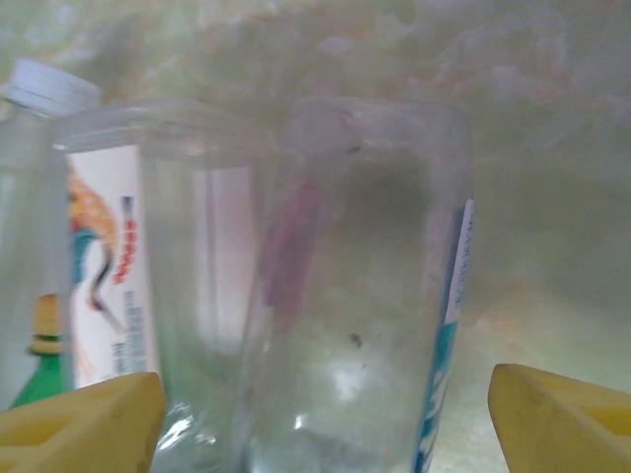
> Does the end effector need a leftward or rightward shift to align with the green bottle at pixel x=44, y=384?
left
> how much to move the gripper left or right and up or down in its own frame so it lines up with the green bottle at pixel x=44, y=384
4.0 inches left, 1.4 inches down
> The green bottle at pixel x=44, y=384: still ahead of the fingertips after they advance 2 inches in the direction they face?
nope
